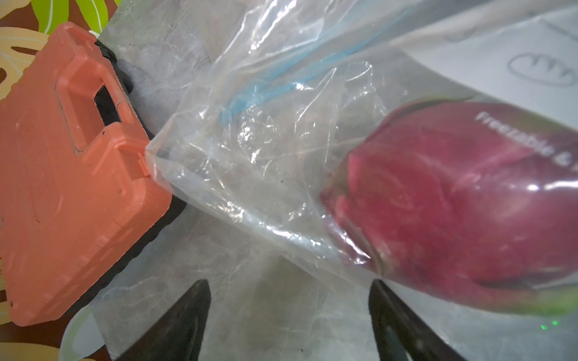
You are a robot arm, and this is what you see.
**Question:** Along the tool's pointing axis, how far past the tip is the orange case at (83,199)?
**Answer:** 9.1 centimetres

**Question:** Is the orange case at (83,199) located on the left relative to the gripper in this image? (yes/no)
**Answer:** yes

